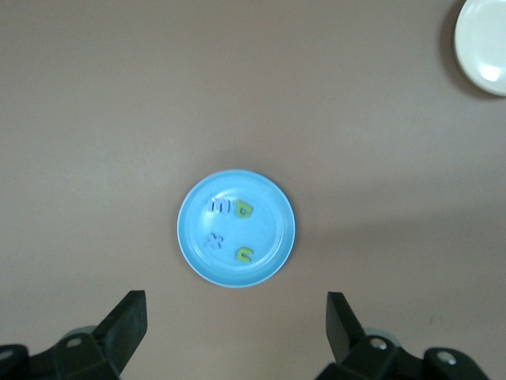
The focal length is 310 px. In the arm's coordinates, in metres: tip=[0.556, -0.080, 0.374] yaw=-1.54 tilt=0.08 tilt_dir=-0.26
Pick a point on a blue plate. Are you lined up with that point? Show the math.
Blue plate: pixel (236, 219)
Going straight down, the gripper lands at: (245, 226)
Error right in the image ≈ -0.016 m
Error up in the image ≈ 0.013 m
Image right, in the arm's axes = (cos(yaw), sin(yaw)) = (cos(-1.54), sin(-1.54)) = (0.031, -1.000)
Image up, in the arm's axes = (-sin(yaw), cos(yaw)) = (1.000, 0.031)
Move = error right × image right + error up × image up = -0.016 × (0.031, -1.000) + 0.013 × (1.000, 0.031) = (0.013, 0.016) m
Target = tip + move = (0.556, -0.080) + (0.013, 0.016) = (0.569, -0.064) m
Distance to move = √(0.013² + 0.016²) = 0.021 m
Lined up (within 0.02 m)? 0.021 ≥ 0.02, so no
